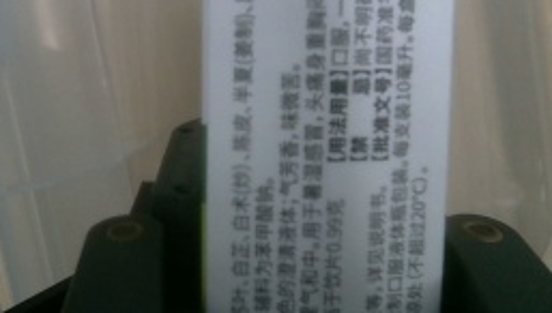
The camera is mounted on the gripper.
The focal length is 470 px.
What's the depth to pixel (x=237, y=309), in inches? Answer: 2.6 inches.
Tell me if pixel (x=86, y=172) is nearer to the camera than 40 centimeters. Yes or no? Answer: Yes.
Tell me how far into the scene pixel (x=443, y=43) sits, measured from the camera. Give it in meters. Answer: 0.063 meters.
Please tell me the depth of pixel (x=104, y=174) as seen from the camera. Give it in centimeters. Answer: 18.7 centimeters.
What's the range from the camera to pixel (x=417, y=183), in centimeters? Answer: 6.6 centimeters.
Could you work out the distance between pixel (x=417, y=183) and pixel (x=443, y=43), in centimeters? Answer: 1.9 centimeters.
